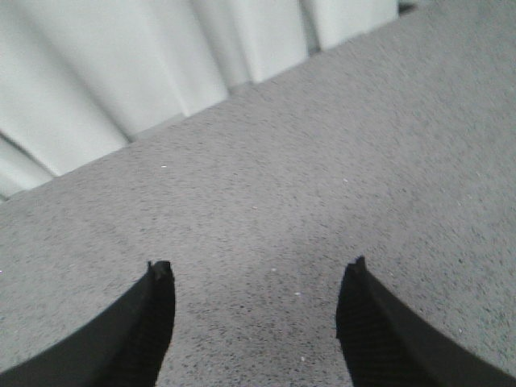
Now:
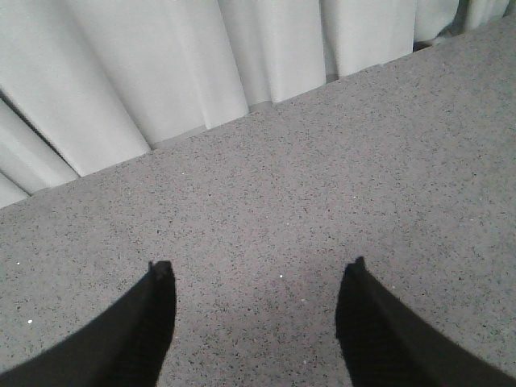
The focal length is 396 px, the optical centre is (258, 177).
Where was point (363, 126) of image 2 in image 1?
[351, 103]
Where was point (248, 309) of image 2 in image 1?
[241, 306]
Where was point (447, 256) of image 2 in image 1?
[444, 237]
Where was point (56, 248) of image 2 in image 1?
[36, 255]
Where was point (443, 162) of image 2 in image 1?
[436, 136]
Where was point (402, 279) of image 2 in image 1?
[400, 265]
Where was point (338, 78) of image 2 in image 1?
[320, 51]
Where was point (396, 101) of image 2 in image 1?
[384, 72]
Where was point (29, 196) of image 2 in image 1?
[5, 200]
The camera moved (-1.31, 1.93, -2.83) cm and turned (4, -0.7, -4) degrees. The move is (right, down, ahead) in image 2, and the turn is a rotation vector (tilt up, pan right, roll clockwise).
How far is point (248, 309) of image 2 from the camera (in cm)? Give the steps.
Match in image 1: (241, 306)
Lens distortion: small
Corrected for the turn = (241, 306) rotated by (-4, 0.7, 4) degrees = (235, 336)
Shift in y = 336 - 309 = 27 px
Pixels from centre = 336 - 177 = 159 px
Depth = (focal length · move down - pixels from centre · move ahead) / shift = (396 · 1.93 - 159 · (-2.83)) / 27 = (764.28 - (-449.97)) / 27 = 1214.25 / 27 = 45.0 cm
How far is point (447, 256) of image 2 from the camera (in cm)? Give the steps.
Match in image 1: (444, 237)
Lens distortion: small
Corrected for the turn = (444, 237) rotated by (-4, 0.7, 4) degrees = (447, 279)
Shift in y = 279 - 256 = 23 px
Pixels from centre = 279 - 177 = 102 px
Depth = (focal length · move down - pixels from centre · move ahead) / shift = (396 · 1.93 - 102 · (-2.83)) / 23 = (764.28 - (-288.66)) / 23 = 1052.94 / 23 = 45.8 cm
